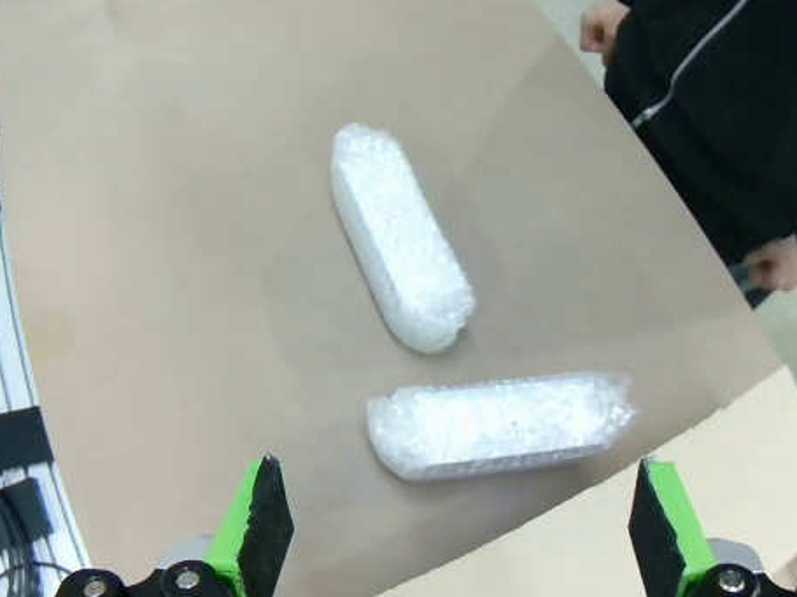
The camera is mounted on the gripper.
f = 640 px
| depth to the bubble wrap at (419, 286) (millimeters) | 429 |
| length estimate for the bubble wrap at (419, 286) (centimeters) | 18.0 |
